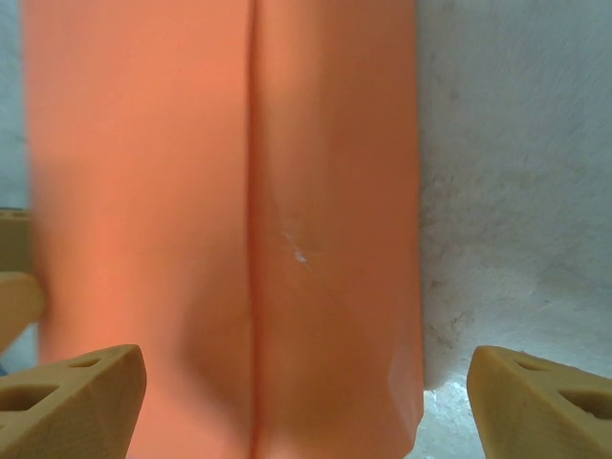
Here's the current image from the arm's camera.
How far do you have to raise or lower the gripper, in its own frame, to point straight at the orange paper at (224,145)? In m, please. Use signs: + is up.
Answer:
0.047
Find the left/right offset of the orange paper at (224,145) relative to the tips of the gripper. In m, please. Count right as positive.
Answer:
-0.022
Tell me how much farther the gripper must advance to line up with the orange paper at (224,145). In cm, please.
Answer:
3.0
